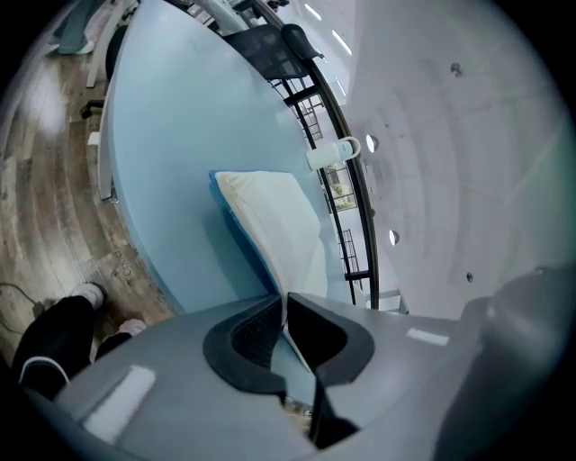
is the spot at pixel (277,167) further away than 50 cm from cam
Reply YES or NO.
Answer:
NO
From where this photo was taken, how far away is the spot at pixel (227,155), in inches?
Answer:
Close to 4.5 in.
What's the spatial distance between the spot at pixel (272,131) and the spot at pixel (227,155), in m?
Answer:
My estimate is 0.182 m.
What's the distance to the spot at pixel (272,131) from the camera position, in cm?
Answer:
It's 24.2 cm away.
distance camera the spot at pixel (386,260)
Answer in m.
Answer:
Roughly 4.352 m from the viewpoint.
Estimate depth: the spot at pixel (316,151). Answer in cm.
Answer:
I'd estimate 49.5 cm.
